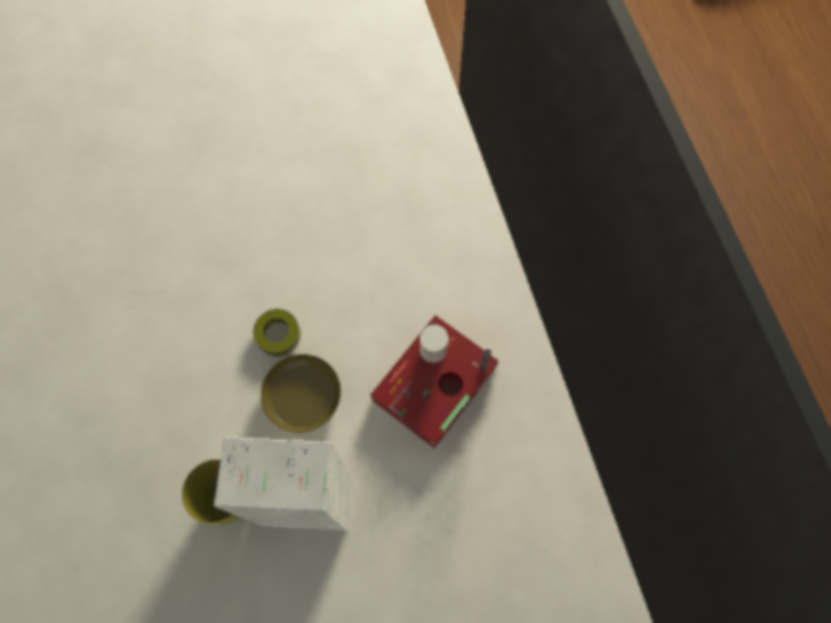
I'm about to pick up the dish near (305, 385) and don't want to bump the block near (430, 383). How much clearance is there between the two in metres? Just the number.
0.03
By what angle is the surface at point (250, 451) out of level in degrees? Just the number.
0
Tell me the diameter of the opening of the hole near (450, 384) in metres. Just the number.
0.03
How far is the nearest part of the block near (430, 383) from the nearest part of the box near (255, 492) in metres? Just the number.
0.08
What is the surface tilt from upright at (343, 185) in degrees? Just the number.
90
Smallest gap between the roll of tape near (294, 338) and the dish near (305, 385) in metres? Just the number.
0.01
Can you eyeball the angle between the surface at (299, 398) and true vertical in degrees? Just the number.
90
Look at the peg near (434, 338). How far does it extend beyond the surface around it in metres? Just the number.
0.04
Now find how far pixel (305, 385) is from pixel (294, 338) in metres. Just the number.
0.06
